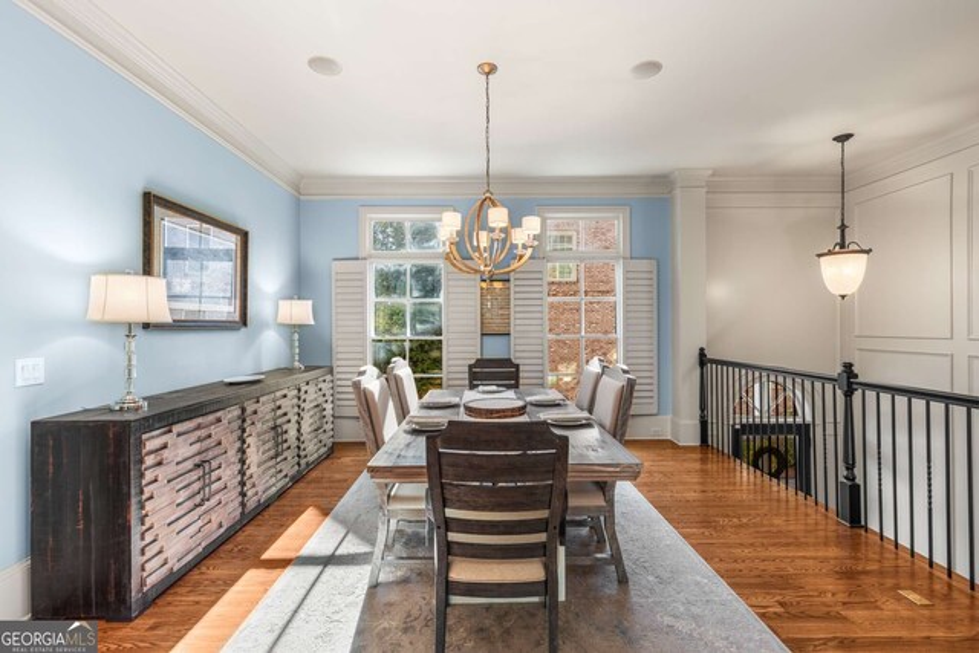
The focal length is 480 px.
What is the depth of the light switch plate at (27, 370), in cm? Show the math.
Endpoints: (14, 372), (45, 372)
Physical size: about 13.5 cm
Apparent size = 45 - 14 = 31 px
Depth = focal length * physical size / apparent size = 480 * 13.5 / 31 = 209.0 cm
